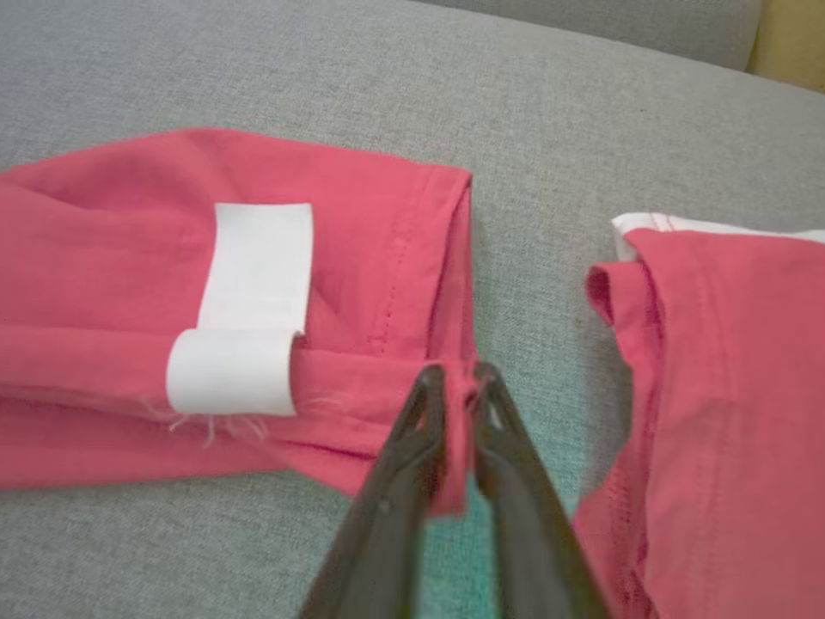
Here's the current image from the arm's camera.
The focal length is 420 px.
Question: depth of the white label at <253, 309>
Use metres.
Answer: 0.108

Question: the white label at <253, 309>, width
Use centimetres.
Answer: 2.8

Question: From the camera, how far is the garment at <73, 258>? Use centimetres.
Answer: 11.5

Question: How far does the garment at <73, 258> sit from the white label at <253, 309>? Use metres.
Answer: 0.057

